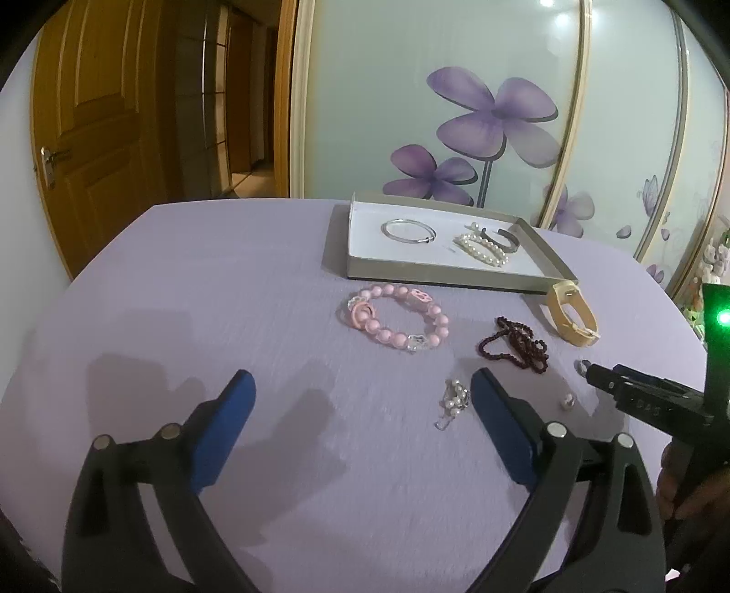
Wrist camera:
dist the surface at x=440, y=328 to the surface at x=569, y=132?
A) 158.0 centimetres
B) 88.0 centimetres
B
How much further from the lens than the surface at x=204, y=371 is the surface at x=569, y=132?
A) 57.6 centimetres
B) 40.5 centimetres
C) 20.0 centimetres
D) 28.5 centimetres
B
Give an estimate of the distance between the surface at x=499, y=415 and the surface at x=299, y=482.
A) 20.9 centimetres
B) 36.0 centimetres
C) 12.1 centimetres
C
